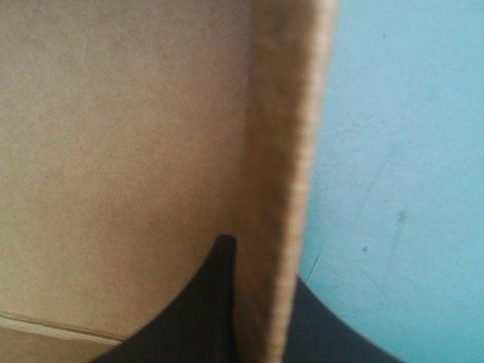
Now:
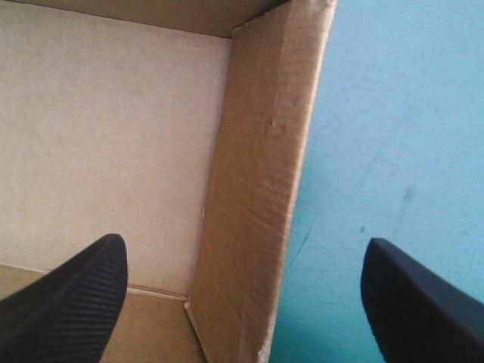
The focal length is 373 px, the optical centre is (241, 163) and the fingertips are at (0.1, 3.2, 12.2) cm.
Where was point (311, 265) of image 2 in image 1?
[324, 283]
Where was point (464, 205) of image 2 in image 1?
[451, 224]
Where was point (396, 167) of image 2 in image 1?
[388, 194]
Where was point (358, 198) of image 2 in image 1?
[358, 222]
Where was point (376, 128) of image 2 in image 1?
[368, 163]
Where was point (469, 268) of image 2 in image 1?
[463, 278]
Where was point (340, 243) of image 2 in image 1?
[347, 262]
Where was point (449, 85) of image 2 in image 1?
[425, 126]
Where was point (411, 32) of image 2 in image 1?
[389, 85]
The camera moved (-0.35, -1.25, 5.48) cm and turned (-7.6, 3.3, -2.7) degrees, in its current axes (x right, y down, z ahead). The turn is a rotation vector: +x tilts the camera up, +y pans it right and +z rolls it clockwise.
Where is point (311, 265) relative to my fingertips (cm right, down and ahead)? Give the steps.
Same point in image 1: (324, 283)
Lens distortion: small
Corrected for the turn = (324, 283) rotated by (7.6, -3.3, 2.7) degrees = (295, 232)
Parallax in y = 232 - 265 = -33 px
Pixels from centre = 232 - 163 = 69 px
Depth = (focal length * move down - pixels from centre * move ahead) / parallax = (373 * (-1.25) - 69 * 5.48) / (-33) = (-466.25 - 378.12) / (-33) = -844.37 / (-33) = 25.6 cm
Right of the camera = (x - centre x) * depth / focal length = (311 - 241) * 25.6 / 373 = 4.8 cm
Down from the camera = (y - centre y) * depth / focal length = (265 - 163) * 25.6 / 373 = 7.0 cm
From the fingertips = (right, down, depth) - fingertips = (4.8, 7.0, 25.6) - (0.1, 3.2, 12.2) = (4.7, 3.8, 13.4) cm
Between the fingers? no
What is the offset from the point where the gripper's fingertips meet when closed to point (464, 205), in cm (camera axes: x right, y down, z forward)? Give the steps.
Same point in image 1: (451, 224)
Lens distortion: small
Corrected for the turn = (451, 224) rotated by (7.6, -3.3, 2.7) degrees = (419, 182)
Parallax in x = 419 - 464 = -45 px
Pixels from centre = 419 - 241 = 178 px
Depth = (focal length * move right - pixels from centre * move ahead) / parallax = (373 * (-0.35) - 178 * 5.48) / (-45) = (-130.55 - 975.44) / (-45) = -1105.99 / (-45) = 24.6 cm
Right of the camera ~ 14.5 cm
Down from the camera ~ 2.7 cm
From the fingertips = (right, down, depth) - fingertips = (14.5, 2.7, 24.6) - (0.1, 3.2, 12.2) = (14.4, -0.5, 12.4) cm
Between the fingers? no
